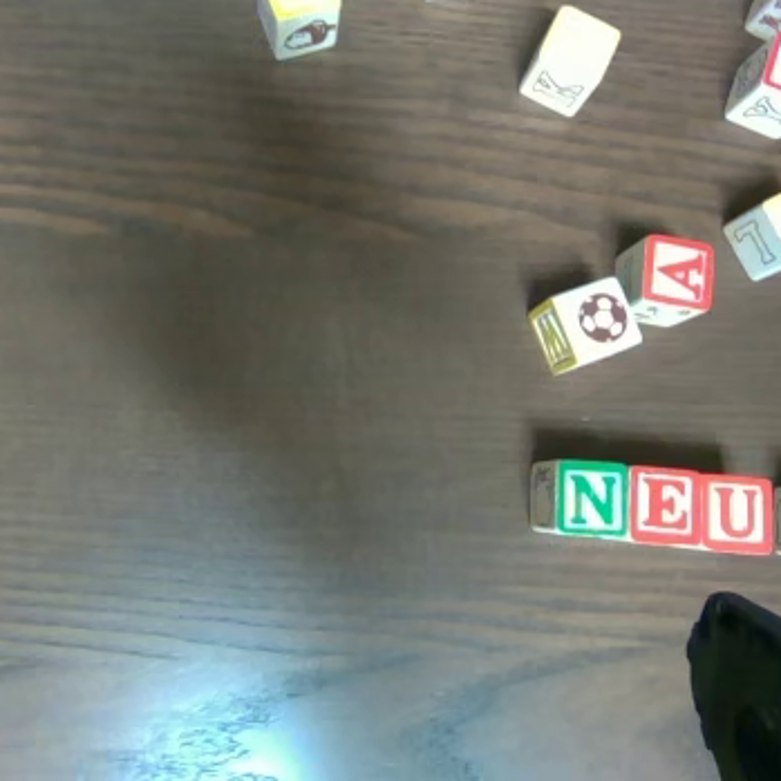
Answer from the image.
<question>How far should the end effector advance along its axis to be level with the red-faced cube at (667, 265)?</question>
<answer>Approximately 22.5 cm</answer>
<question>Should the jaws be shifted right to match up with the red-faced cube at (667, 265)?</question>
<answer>Yes</answer>
